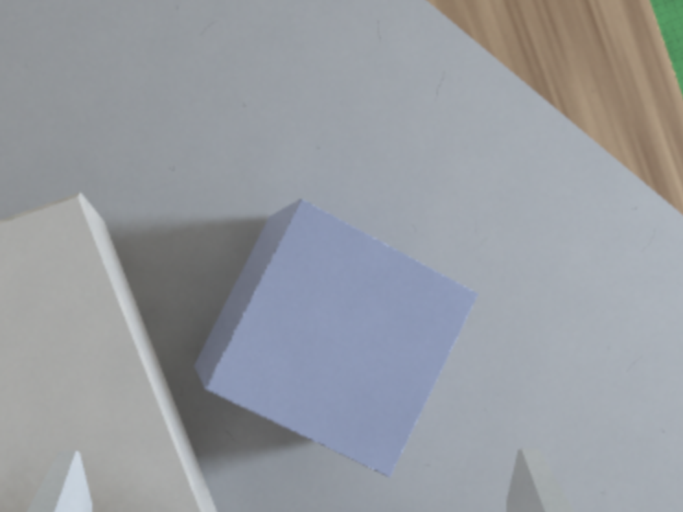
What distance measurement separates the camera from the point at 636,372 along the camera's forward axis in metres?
0.262

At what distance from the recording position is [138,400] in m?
0.148

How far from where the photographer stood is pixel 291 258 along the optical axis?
0.600 ft

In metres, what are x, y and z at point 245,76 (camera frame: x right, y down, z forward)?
(-0.029, -0.054, 0.233)

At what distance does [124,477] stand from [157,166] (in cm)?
10.7

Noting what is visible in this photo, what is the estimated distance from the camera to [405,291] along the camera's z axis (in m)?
0.190

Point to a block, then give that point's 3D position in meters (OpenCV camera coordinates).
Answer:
(334, 336), at (-0.002, 0.019, 0.185)

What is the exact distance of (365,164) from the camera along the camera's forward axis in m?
0.241

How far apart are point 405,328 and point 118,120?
10.6 centimetres

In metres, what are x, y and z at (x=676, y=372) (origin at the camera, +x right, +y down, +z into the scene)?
(0.112, 0.040, 0.266)

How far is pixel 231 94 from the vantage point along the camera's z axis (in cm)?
23.2

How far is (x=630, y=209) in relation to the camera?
0.263 m

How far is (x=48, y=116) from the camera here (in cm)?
21.8
